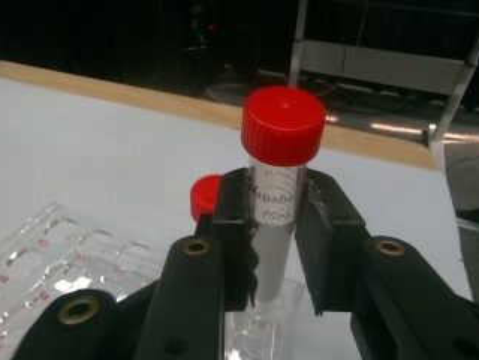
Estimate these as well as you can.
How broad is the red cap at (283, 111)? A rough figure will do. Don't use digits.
two centimetres
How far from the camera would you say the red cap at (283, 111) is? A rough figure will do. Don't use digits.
seven centimetres
